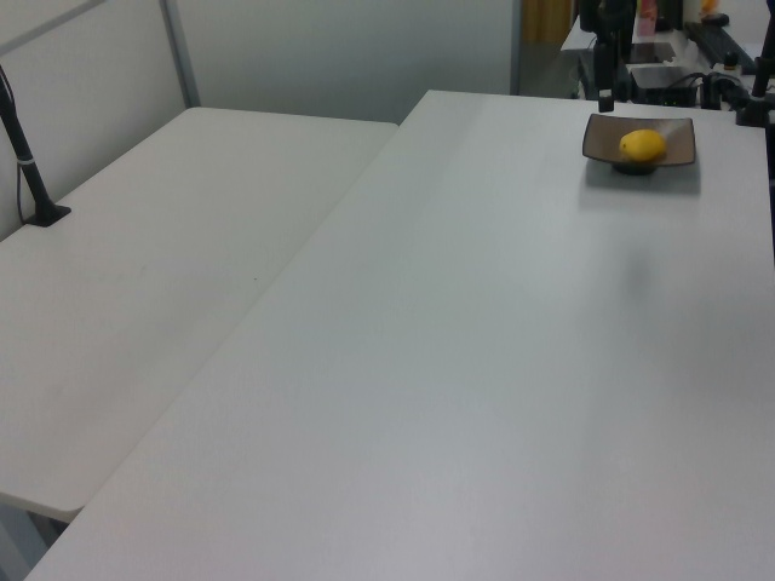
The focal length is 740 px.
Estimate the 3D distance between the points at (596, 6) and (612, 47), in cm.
6.5
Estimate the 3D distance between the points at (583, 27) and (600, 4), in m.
0.044
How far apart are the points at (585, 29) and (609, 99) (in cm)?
10.8
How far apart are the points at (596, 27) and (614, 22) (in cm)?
2.5
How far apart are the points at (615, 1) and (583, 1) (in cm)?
4.7
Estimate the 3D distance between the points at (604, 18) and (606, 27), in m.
0.012
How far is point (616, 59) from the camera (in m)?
1.082
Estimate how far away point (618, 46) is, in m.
1.085
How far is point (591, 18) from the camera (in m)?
1.064
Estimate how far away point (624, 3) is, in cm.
104.6
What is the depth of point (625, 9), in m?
1.052
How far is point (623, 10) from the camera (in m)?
1.050
